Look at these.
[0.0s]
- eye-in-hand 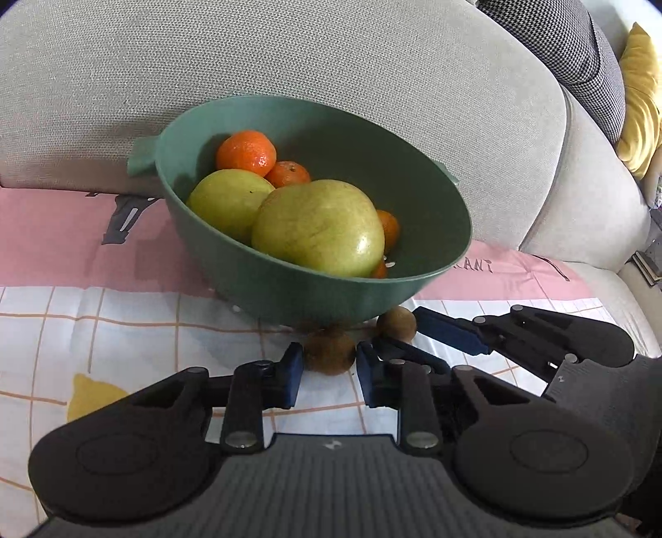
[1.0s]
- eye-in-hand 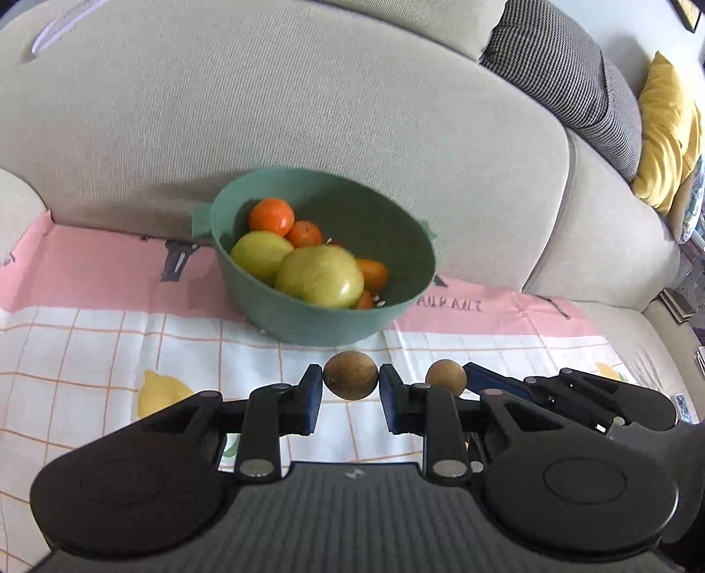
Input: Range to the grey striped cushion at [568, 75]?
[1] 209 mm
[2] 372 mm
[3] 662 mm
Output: [2]
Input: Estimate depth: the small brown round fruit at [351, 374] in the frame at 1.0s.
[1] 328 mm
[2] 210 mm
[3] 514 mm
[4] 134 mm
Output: [4]
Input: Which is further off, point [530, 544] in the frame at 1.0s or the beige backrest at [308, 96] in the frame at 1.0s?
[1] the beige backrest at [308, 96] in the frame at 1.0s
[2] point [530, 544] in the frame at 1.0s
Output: [1]
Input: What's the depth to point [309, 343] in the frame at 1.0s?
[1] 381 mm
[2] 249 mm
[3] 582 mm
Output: [2]
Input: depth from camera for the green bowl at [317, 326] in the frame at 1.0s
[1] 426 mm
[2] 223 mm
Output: [2]
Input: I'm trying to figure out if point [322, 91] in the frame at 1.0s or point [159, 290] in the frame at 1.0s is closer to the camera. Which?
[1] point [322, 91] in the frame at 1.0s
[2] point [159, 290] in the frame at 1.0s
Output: [2]
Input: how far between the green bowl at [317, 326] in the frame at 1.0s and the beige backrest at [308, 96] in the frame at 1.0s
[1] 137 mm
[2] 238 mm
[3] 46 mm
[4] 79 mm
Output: [2]
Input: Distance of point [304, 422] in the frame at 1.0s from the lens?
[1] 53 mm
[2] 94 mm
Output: [2]
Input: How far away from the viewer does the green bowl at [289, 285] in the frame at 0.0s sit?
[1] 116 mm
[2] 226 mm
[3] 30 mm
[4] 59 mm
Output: [1]
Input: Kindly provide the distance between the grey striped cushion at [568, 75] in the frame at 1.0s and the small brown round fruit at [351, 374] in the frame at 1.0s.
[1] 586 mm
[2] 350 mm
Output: [1]
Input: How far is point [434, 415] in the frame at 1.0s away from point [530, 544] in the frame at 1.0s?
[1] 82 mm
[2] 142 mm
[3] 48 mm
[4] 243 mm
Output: [3]
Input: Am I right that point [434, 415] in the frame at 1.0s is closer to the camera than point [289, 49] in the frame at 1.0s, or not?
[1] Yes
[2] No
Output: [1]
